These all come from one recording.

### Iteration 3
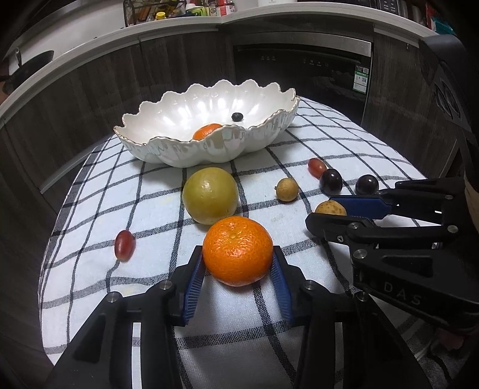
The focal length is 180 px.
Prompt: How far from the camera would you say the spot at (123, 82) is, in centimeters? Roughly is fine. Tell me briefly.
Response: Depth: 48 centimetres.

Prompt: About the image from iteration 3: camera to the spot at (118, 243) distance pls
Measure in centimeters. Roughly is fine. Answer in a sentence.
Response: Its depth is about 14 centimetres.


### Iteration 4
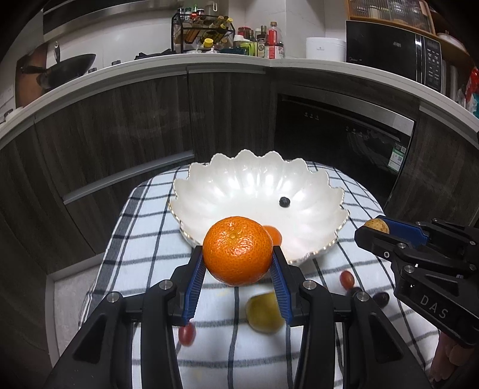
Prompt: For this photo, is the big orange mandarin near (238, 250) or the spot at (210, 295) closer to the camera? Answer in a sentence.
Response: The big orange mandarin near (238, 250) is in front.


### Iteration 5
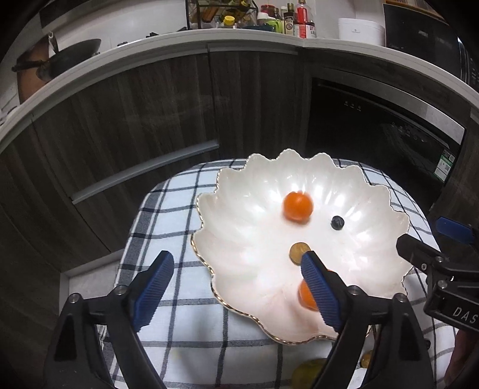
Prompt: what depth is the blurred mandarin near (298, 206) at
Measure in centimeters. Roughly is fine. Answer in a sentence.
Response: The blurred mandarin near (298, 206) sits about 25 centimetres away.

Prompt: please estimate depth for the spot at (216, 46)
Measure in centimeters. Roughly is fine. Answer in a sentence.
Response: It's roughly 43 centimetres from the lens.

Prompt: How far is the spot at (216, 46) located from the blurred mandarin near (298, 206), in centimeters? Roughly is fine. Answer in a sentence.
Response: That's roughly 53 centimetres.

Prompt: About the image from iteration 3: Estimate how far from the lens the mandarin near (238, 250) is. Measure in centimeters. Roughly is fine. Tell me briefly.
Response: Roughly 10 centimetres from the viewpoint.


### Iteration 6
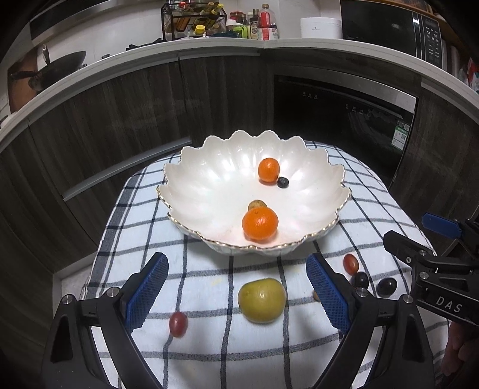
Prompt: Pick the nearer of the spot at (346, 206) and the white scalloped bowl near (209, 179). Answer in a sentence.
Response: The spot at (346, 206) sits closer.

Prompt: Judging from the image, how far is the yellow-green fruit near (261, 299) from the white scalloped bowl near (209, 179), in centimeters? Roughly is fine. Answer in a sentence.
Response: It's about 25 centimetres.

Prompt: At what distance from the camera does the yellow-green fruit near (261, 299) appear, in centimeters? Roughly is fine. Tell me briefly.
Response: Close to 14 centimetres.

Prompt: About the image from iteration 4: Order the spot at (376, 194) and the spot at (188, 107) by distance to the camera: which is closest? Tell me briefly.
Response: Looks like the spot at (376, 194).

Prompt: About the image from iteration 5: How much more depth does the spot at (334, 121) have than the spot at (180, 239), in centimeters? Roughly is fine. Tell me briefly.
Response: 34 centimetres farther.


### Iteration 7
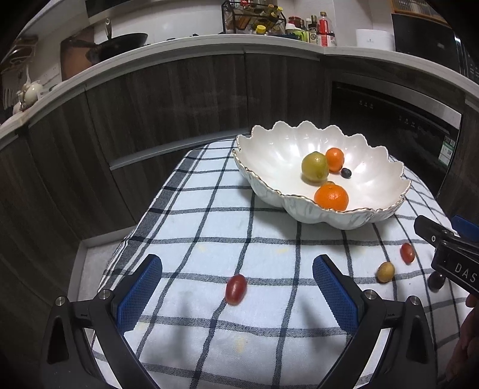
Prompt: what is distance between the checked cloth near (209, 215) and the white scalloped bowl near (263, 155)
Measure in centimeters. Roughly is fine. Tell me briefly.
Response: Estimated: 16 centimetres.

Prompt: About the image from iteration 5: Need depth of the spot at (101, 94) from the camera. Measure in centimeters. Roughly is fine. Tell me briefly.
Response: Estimated at 35 centimetres.

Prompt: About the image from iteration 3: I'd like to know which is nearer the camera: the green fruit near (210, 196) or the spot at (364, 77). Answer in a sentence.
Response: The green fruit near (210, 196) is closer.

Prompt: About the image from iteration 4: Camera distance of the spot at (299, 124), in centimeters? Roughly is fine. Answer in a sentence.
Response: The spot at (299, 124) sits about 72 centimetres away.

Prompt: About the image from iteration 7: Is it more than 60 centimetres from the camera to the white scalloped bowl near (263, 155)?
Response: no

